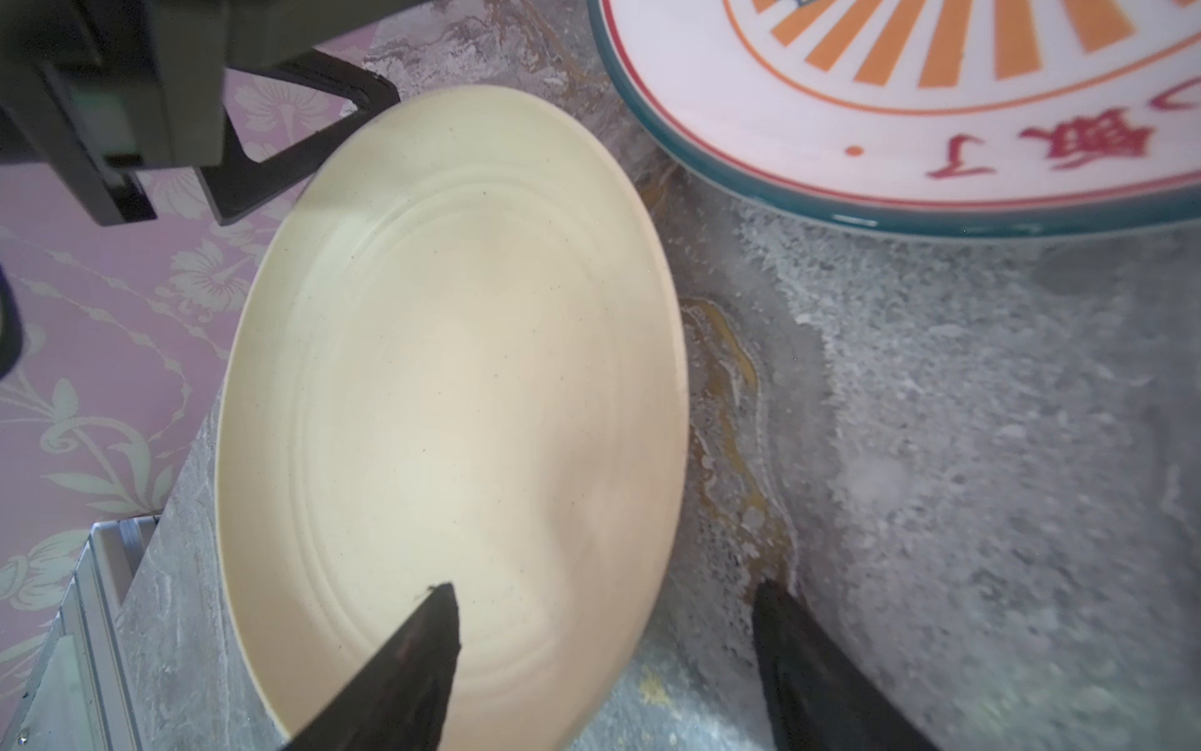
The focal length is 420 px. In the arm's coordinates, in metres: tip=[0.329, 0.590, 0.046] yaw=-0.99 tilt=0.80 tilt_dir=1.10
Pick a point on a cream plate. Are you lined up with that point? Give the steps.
Cream plate: at (454, 390)
Going straight down, the gripper lands at: (643, 582)
Error right in the picture ~ -0.067 m
Error up in the picture ~ 0.053 m
Picture right, in the arm's axes = (cos(yaw), sin(yaw)) = (cos(-0.99), sin(-0.99)) = (0.549, -0.836)
Picture up, in the arm's axes = (-sin(yaw), cos(yaw)) = (0.836, 0.549)
Move = error right * picture right + error up * picture up = -0.067 * (0.549, -0.836) + 0.053 * (0.836, 0.549) = (0.008, 0.085) m
Goal = tip + move = (0.329, 0.590) + (0.008, 0.085) = (0.337, 0.675) m
Length of the move = sqrt(0.008**2 + 0.085**2) = 0.085 m
Lined up (within 0.02 m)? 0.085 >= 0.02, so no
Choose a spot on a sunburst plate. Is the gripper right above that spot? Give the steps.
Sunburst plate: at (909, 129)
Going straight down, the gripper lands at: (643, 582)
Error right in the picture ~ 0.070 m
Error up in the picture ~ 0.099 m
Picture right, in the arm's axes = (cos(yaw), sin(yaw)) = (cos(-0.99), sin(-0.99)) = (0.549, -0.836)
Picture up, in the arm's axes = (-sin(yaw), cos(yaw)) = (0.836, 0.549)
Move = error right * picture right + error up * picture up = 0.070 * (0.549, -0.836) + 0.099 * (0.836, 0.549) = (0.121, -0.004) m
Goal = tip + move = (0.329, 0.590) + (0.121, -0.004) = (0.450, 0.586) m
Length of the move = sqrt(0.121**2 + (-0.004)**2) = 0.121 m
Lined up (within 0.02 m)? 0.121 >= 0.02, so no
